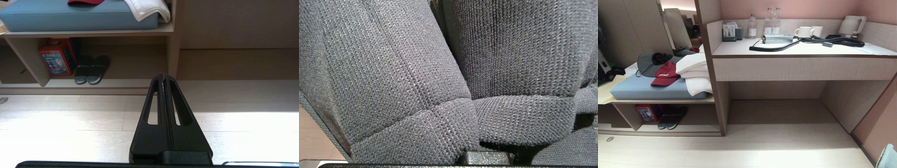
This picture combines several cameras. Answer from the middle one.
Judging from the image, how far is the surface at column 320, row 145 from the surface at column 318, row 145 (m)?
The distance is about 0.009 m.
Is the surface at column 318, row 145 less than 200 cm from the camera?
Yes.
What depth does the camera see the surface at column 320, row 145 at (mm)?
The depth is 723 mm.
